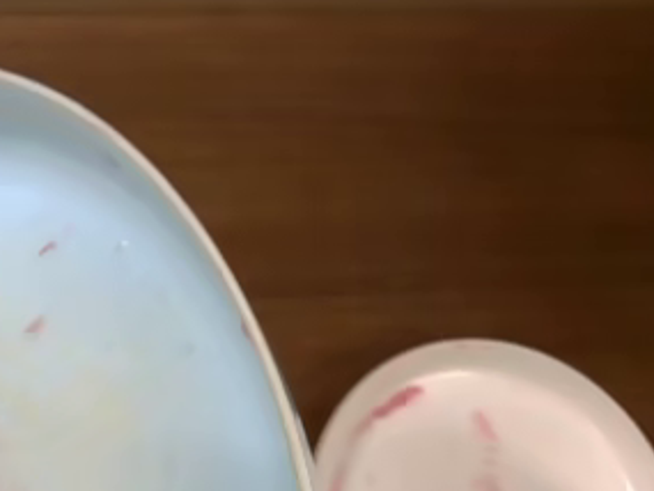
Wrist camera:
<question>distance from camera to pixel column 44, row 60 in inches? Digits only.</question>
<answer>19.1</answer>
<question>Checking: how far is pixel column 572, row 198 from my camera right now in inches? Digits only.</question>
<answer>19.3</answer>
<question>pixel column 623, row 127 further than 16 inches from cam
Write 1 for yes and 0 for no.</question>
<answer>1</answer>
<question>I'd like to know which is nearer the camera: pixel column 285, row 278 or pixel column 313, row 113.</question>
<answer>pixel column 285, row 278</answer>
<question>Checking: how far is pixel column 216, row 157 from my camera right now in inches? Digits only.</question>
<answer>18.3</answer>
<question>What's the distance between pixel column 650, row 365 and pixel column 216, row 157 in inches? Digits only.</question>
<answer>11.3</answer>
